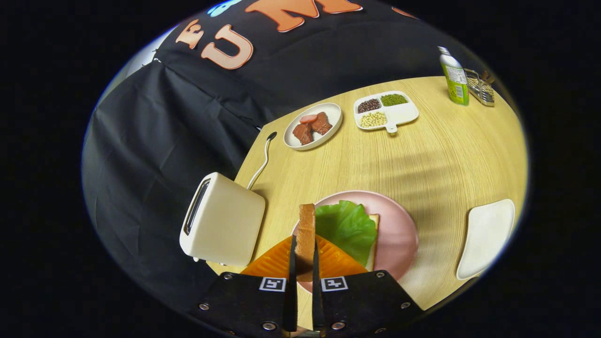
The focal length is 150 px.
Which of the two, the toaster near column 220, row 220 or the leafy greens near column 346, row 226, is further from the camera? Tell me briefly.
The toaster is further.
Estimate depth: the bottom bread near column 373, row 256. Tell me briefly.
It's about 16.5 centimetres away.
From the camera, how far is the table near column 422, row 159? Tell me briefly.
About 20.6 centimetres from the camera.
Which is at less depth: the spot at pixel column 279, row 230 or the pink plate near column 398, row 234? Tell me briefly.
The pink plate near column 398, row 234, by the look of it.
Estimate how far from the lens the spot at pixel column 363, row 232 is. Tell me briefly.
18.5 centimetres, roughly.
